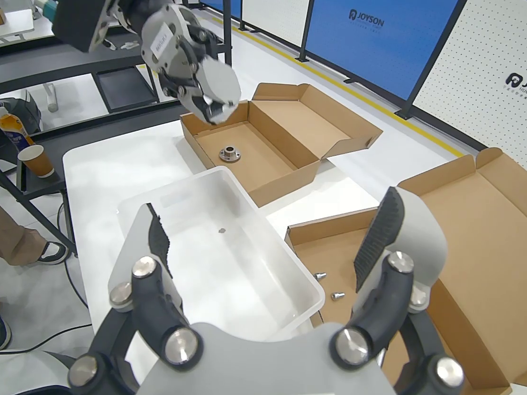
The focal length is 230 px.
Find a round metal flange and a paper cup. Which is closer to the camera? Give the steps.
Round metal flange: at (230, 155), depth: about 56.5 cm
Paper cup: at (34, 157), depth: about 68.1 cm
Depths: 56.5 < 68.1
Closer: round metal flange
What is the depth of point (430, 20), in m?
1.563
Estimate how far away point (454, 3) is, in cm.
141.5
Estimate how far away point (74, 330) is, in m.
0.759
